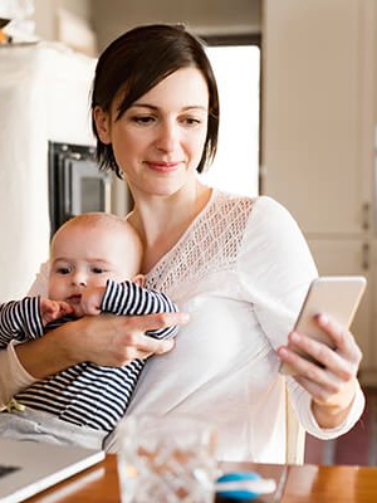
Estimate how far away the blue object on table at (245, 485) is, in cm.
102.1
